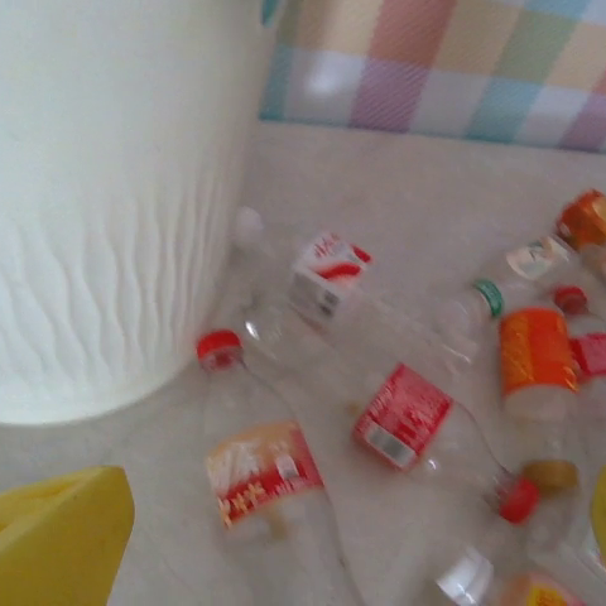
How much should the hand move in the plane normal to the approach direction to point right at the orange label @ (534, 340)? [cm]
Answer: It's 14.4cm to the right and 13.0cm down in the gripper's frame.
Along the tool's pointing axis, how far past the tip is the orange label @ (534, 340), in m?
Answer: Roughly 0.281m.
